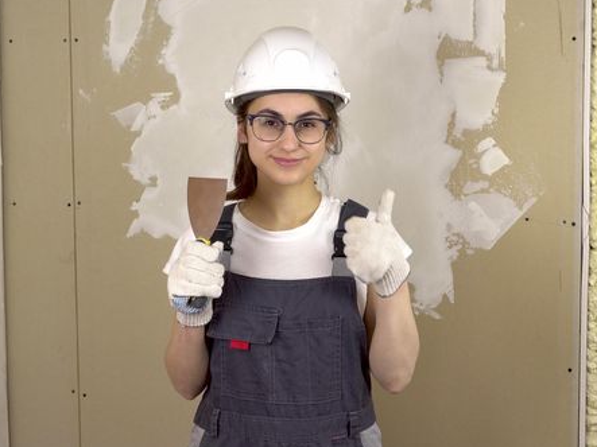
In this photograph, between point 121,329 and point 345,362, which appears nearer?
point 345,362

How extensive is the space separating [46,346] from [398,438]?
3.30 ft

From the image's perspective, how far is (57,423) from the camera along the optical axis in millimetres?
2031

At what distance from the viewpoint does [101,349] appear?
1.99 metres

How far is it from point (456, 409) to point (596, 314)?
1.37ft

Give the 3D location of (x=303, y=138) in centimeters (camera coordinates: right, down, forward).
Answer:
(1, -15, 121)

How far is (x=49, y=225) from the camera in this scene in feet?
6.57

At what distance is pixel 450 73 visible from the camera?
1735 mm

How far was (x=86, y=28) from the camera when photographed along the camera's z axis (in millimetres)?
1944

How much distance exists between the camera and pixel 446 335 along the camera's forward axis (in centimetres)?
178

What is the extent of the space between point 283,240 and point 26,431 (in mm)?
1208

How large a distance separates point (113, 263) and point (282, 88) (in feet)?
3.20

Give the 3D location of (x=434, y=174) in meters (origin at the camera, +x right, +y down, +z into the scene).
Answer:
(0.34, -0.12, 1.77)

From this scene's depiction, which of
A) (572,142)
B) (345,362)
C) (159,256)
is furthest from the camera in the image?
(159,256)

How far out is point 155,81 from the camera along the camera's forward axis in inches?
75.5

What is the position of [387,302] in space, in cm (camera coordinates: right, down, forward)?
(15, 13, 119)

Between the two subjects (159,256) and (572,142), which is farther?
(159,256)

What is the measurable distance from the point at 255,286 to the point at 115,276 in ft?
2.74

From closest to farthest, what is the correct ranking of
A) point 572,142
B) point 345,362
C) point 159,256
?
point 345,362, point 572,142, point 159,256

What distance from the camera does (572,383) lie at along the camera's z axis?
169cm

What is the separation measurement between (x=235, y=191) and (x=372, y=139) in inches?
21.5

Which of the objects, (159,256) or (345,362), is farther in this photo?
(159,256)

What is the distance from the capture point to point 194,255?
113 cm
